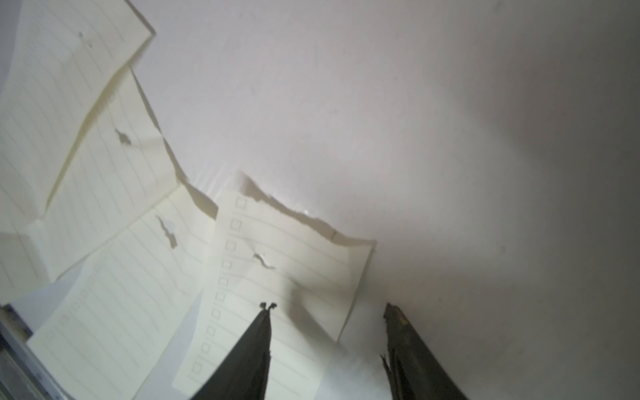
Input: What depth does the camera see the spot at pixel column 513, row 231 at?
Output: ~8.5 centimetres
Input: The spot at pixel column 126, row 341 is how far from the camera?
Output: ~12.8 centimetres
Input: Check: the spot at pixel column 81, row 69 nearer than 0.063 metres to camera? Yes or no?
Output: no
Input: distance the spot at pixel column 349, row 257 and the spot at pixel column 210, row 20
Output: ~11.9 centimetres
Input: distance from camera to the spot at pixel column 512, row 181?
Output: ~8.4 centimetres
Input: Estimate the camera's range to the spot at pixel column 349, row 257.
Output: ~9.9 centimetres
